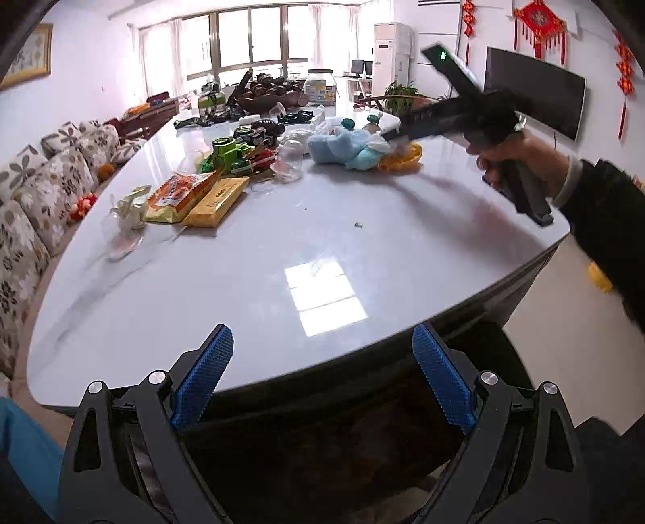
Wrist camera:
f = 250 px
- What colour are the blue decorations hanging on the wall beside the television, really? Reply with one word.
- Red
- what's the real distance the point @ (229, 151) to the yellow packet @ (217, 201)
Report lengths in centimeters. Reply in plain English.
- A string stretched from the point @ (229, 151) to the yellow packet @ (217, 201) would measure 11.3 cm.
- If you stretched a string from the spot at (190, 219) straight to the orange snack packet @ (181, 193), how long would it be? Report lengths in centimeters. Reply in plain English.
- Going straight from the spot at (190, 219) to the orange snack packet @ (181, 193) covers 4.9 cm.
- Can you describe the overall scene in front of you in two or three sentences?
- I'm looking across a glossy pale table in a bright living room, with packets, a light blue soft item and other clutter gathered toward its far side. A patterned sofa runs along the left, windows are at the back, and a wall-mounted screen is on the right. A person's hand on the right is holding a black device over the table, and my two gripper fingers with blue pads are in the foreground.
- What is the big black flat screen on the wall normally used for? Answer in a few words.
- Watching shows or videos
